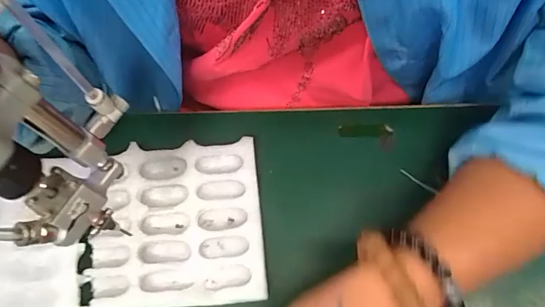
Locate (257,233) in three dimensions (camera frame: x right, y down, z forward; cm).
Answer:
(-1.2, 6.3, 32.3)

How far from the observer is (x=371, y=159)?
36.3 cm

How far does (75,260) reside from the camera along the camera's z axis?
30.5 cm

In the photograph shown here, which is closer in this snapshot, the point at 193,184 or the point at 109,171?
the point at 109,171

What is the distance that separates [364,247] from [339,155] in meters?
0.131

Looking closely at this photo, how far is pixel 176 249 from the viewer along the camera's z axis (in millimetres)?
324

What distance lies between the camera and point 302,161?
363 mm

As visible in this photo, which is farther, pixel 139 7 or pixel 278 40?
pixel 278 40

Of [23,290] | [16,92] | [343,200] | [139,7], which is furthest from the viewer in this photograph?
[343,200]

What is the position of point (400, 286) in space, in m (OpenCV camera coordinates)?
(0.068, 0.071, 0.220)

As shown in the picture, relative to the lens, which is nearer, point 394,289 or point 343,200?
point 394,289

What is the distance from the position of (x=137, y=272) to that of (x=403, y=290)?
0.633 ft

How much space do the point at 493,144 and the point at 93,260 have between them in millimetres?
300

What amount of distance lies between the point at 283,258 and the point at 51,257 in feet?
0.584

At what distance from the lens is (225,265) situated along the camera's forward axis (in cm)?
32.1

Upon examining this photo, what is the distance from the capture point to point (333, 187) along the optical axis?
355 millimetres

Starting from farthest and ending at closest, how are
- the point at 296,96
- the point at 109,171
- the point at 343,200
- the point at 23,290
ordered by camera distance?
the point at 296,96 > the point at 343,200 > the point at 23,290 > the point at 109,171

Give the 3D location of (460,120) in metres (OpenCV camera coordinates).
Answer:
(0.158, -0.027, 0.354)

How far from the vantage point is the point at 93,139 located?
0.642 ft

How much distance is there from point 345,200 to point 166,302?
16.5cm

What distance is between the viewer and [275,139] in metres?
0.369

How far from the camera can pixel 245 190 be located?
1.099ft

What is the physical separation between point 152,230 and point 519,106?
0.928 ft
